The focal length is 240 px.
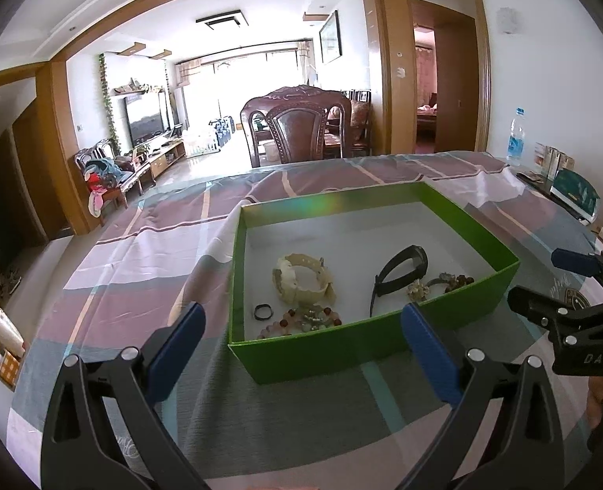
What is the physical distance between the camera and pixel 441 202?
0.291 m

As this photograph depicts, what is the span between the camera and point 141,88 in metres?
2.939

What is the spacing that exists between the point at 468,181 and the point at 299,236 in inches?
18.96

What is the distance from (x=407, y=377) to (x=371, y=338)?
64 millimetres

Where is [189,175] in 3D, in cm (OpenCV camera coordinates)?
(-165.5, -100.0, 318.3)

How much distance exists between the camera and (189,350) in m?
0.085

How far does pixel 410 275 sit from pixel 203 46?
5.721 meters

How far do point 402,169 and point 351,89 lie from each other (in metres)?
2.892

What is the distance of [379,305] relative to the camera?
9.59 inches

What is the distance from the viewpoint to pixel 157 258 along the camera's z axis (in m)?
0.350

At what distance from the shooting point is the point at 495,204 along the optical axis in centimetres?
39.3

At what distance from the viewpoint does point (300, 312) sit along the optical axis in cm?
23.9

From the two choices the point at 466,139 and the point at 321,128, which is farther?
the point at 466,139

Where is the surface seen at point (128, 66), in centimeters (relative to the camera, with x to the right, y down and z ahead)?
(-300.7, -302.3, 246.5)

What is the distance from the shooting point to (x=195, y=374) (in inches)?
7.55

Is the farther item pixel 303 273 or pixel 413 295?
pixel 303 273

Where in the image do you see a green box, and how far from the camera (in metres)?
[342, 351], 0.168 metres

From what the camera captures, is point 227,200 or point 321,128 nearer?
point 227,200
